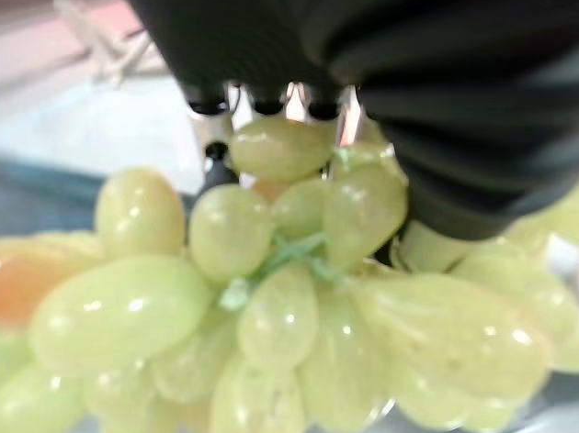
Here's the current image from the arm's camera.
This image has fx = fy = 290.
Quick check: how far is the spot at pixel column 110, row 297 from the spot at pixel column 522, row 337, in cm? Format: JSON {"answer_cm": 10.0}
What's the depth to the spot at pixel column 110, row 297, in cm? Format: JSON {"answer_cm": 7.5}
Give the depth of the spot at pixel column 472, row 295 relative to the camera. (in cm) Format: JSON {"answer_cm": 7.2}
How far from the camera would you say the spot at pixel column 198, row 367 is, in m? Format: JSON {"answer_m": 0.082}
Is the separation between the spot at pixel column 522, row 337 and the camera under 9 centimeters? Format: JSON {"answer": true}
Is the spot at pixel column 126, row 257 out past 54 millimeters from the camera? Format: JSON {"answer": true}
